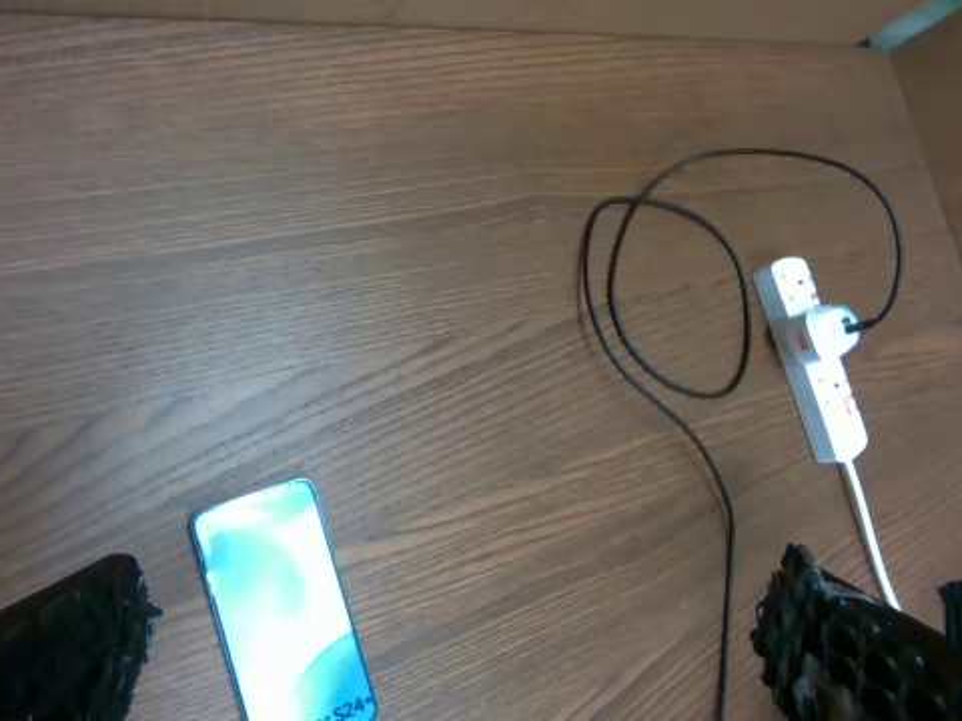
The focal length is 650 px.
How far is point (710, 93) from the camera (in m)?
0.689
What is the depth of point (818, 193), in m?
0.746
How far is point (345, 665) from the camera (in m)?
0.404
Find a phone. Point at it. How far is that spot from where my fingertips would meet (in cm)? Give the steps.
Where the fingertips would meet: pixel (460, 592), depth ≈ 9.5 cm
Phone: pixel (293, 653), depth ≈ 39.2 cm
Forward = object depth − fingertip depth = 39.2 − 9.5 = 29.7 cm
Right of the fingertips ≈ -10.4 cm
Down from the fingertips ≈ 14.3 cm
Total distance = √(forward² + right² + down²) = √(29.7² + (-10.4)² + 14.3²) = 34.6 cm
